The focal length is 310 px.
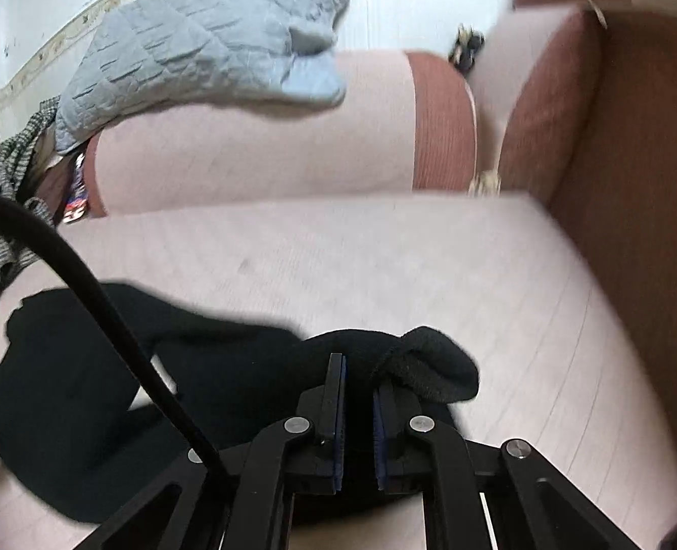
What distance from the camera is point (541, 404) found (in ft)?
0.666

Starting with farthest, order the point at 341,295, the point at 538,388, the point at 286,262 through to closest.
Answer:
the point at 286,262, the point at 341,295, the point at 538,388

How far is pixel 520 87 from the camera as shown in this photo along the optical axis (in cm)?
36.3

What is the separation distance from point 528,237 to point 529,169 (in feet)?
0.423

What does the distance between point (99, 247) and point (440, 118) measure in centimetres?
62.5

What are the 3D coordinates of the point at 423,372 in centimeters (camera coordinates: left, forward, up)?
(-3.0, 10.4, -3.4)

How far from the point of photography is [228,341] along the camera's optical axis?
0.249 m

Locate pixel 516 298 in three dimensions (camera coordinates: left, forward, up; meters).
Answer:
(-0.198, 0.305, -0.025)

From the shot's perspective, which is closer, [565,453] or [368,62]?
[565,453]

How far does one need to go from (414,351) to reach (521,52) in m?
0.570

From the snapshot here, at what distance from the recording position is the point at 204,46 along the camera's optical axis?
366mm

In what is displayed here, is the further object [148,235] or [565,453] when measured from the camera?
[148,235]

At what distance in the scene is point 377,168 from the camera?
18.09 inches

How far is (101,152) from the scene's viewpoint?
490 mm

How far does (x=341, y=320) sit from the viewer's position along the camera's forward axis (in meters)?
0.290

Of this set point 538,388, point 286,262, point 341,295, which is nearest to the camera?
point 538,388

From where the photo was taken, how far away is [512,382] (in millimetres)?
224

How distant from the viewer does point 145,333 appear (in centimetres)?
25.4

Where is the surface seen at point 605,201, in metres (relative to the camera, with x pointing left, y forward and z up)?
(-0.369, 0.305, 0.106)

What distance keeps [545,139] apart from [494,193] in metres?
0.137

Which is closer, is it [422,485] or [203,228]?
[422,485]

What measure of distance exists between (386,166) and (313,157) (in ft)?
0.372

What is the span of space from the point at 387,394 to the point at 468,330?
0.702ft
